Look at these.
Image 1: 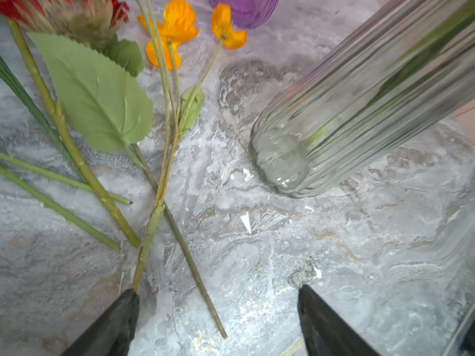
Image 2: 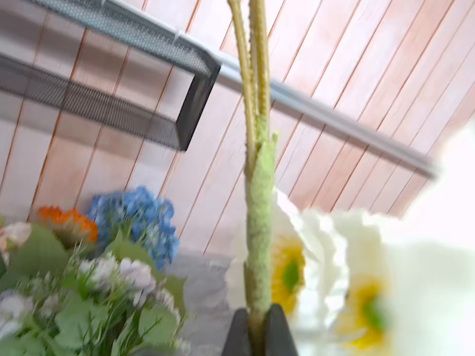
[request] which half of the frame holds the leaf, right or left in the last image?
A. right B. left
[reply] B
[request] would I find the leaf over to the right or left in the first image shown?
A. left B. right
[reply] A
